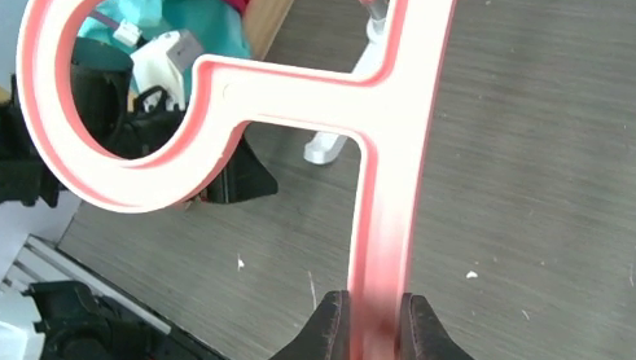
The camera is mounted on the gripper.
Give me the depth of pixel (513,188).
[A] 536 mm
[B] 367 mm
A
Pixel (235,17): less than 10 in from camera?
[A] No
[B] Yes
A
